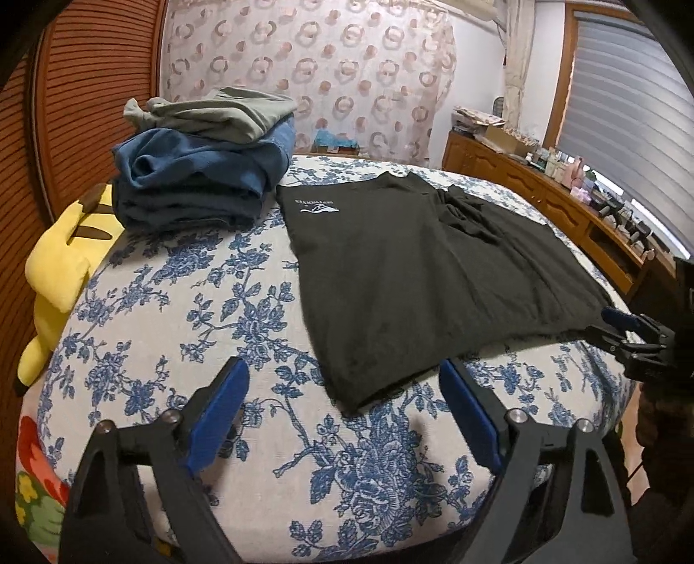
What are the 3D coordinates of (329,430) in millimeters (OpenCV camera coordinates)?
(-7, 68, 115)

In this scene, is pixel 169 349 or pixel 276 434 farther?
pixel 169 349

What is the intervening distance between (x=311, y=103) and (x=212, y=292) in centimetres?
204.1

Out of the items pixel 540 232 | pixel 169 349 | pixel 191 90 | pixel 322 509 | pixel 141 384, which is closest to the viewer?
pixel 322 509

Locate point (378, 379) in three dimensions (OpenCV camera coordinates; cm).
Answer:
(1.7, 4.7, 12.9)

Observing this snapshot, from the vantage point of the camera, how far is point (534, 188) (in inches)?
47.65

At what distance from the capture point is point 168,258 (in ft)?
0.609

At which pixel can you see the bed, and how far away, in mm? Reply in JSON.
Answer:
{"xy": [173, 304], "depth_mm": 154}

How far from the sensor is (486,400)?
0.078 meters

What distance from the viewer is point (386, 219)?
25.8 cm

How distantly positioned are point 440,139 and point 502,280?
229.5 centimetres

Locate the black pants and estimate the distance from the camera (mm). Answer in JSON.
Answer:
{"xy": [417, 278], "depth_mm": 195}

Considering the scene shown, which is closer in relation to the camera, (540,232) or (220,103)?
(220,103)

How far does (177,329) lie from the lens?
140 millimetres

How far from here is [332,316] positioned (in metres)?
0.162

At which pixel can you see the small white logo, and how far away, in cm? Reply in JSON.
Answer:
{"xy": [317, 208], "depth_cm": 26.4}

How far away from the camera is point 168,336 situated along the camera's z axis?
0.135 meters

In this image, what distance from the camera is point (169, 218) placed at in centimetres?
19.1

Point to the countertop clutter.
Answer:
[560,163]

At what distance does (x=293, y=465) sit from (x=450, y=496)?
0.077 m

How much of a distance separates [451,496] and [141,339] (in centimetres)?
19.5

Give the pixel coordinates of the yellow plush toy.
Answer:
(60, 265)
